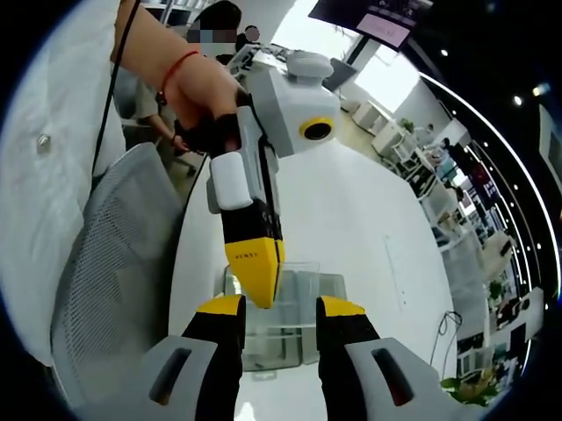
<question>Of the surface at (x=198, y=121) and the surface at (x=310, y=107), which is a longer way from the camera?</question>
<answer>The surface at (x=198, y=121).</answer>
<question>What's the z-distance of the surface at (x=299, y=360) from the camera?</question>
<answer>215mm.</answer>
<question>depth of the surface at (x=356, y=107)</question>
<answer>4206mm.</answer>
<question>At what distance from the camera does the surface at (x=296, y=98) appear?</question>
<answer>107mm.</answer>
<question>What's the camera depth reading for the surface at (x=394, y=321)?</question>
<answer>374mm.</answer>
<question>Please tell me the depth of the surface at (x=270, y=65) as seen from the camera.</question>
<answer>1498mm.</answer>
